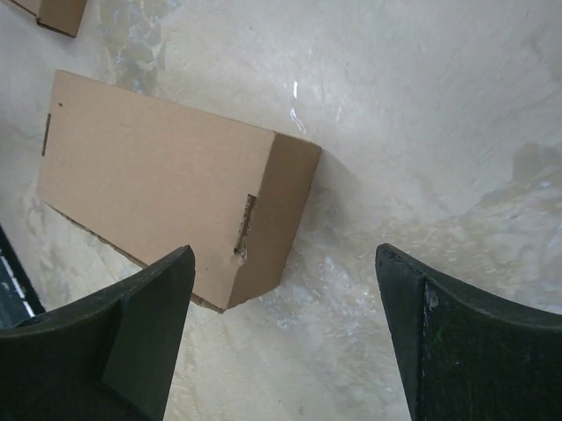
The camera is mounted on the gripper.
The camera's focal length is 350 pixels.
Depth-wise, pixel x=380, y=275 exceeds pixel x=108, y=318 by 6.7 cm.
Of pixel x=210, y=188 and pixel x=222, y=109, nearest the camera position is pixel x=210, y=188.
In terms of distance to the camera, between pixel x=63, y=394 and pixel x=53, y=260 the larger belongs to pixel x=53, y=260.
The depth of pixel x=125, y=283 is 10.3 cm.
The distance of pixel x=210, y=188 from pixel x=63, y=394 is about 12.0 cm.
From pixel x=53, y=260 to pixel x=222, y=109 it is 24.3 cm.
